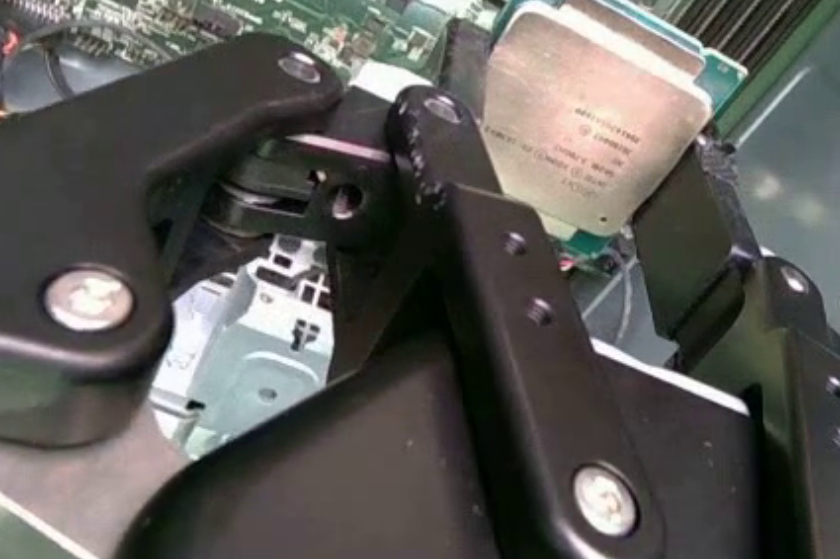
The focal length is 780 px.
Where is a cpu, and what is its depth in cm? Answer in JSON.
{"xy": [597, 119], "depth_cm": 14.6}
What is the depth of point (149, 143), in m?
0.079
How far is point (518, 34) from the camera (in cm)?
13.7
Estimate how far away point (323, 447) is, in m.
0.063
